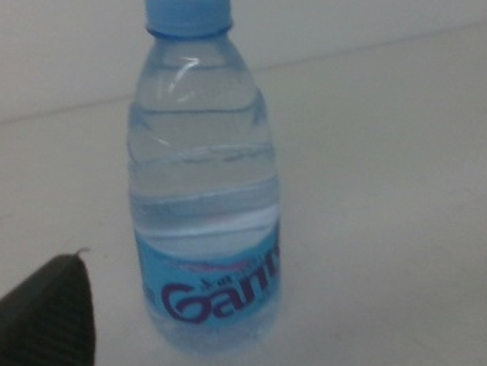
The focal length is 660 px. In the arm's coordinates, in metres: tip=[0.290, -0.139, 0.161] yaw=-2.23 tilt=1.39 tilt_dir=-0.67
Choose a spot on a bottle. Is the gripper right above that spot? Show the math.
Bottle: at (202, 152)
Where the gripper would land: below the image
Error right in the image ≈ -0.026 m
Error up in the image ≈ 0.115 m
Image right, in the arm's axes = (cos(yaw), sin(yaw)) = (cos(-2.23), sin(-2.23)) = (-0.612, -0.790)
Image up, in the arm's axes = (-sin(yaw), cos(yaw)) = (0.790, -0.612)
Move = error right · image right + error up · image up = -0.026 · (-0.612, -0.790) + 0.115 · (0.790, -0.612) = (0.107, -0.050) m
Target = tip + move = (0.290, -0.139) + (0.107, -0.050) = (0.397, -0.189) m
Distance to move = √(0.107² + (-0.050)²) = 0.118 m
Lined up (within 0.02 m)? 0.118 ≥ 0.02, so no
